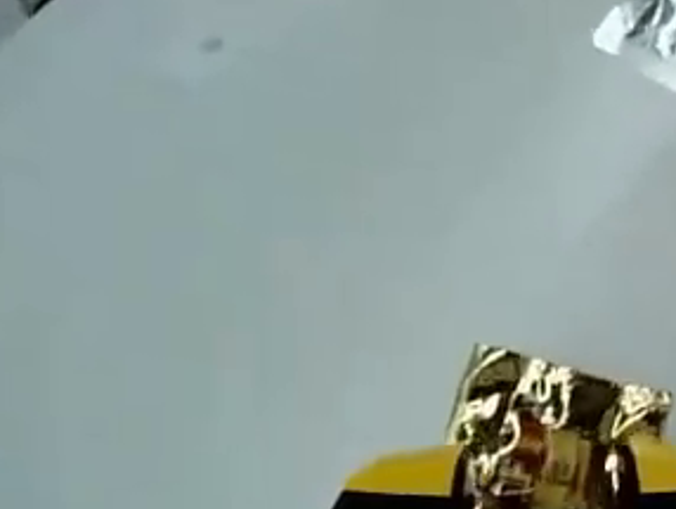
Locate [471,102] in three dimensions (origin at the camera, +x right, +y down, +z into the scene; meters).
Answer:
(0.059, -0.069, 0.216)

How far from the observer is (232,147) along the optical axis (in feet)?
0.81

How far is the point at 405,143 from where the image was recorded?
8.35 inches

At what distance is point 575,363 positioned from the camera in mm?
139

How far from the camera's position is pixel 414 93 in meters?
0.23

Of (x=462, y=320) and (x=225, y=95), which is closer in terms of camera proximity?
(x=462, y=320)

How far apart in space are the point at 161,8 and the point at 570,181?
15.69 inches

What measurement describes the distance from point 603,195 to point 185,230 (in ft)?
0.59

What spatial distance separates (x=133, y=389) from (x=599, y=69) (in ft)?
0.83

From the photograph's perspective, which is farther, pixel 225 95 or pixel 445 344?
pixel 225 95

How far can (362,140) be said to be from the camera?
221 mm

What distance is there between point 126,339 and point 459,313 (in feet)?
0.46

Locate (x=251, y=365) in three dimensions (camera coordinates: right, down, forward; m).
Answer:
(-0.033, 0.038, 0.176)

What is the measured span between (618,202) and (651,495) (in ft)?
0.42

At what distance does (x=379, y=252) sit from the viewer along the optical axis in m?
0.18

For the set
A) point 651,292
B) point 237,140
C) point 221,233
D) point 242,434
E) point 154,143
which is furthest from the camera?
point 154,143

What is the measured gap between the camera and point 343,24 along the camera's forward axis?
287 mm

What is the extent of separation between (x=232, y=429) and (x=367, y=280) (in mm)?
72

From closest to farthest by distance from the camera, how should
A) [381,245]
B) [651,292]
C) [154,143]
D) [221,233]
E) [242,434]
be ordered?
[651,292] → [242,434] → [381,245] → [221,233] → [154,143]

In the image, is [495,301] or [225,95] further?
[225,95]

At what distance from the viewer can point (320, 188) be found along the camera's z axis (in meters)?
0.21

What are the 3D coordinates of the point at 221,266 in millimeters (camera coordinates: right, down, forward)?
(-49, 5, 205)

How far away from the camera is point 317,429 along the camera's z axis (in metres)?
0.16
